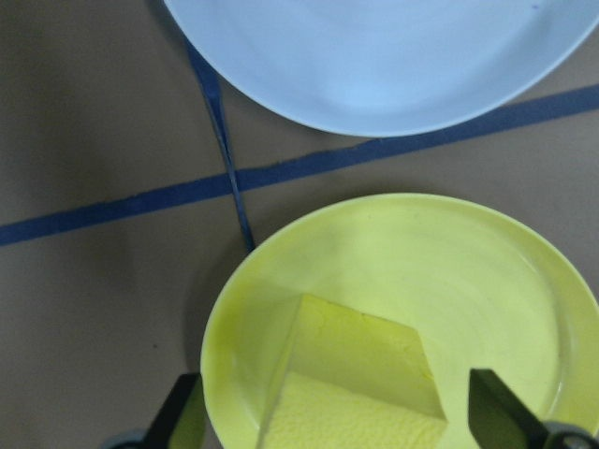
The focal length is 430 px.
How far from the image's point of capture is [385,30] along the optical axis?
0.585 feet

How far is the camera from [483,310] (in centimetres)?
20.6

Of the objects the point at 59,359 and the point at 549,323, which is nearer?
the point at 549,323

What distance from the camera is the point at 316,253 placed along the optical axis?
20.2 cm

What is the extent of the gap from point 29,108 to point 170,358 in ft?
0.467

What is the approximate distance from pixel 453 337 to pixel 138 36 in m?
0.201

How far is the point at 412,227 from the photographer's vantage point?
196mm

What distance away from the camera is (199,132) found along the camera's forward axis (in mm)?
198

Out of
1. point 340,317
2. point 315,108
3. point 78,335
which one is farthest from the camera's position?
point 78,335

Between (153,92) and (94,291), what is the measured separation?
0.107 meters

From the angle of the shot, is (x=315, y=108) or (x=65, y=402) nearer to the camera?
(x=315, y=108)

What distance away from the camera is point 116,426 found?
24.8 centimetres

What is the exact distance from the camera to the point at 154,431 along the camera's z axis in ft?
0.367

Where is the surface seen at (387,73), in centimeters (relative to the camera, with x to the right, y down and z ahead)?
(3.5, -6.3, 18.1)

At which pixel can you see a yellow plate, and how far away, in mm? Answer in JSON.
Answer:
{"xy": [486, 272], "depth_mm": 201}

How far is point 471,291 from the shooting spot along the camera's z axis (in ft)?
0.669

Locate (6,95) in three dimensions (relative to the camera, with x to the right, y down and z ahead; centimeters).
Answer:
(-13.9, -6.0, 20.1)

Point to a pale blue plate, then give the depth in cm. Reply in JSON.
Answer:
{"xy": [374, 56], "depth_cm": 18.1}

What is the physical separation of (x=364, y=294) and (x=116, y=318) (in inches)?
5.15

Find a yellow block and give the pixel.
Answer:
[352, 387]
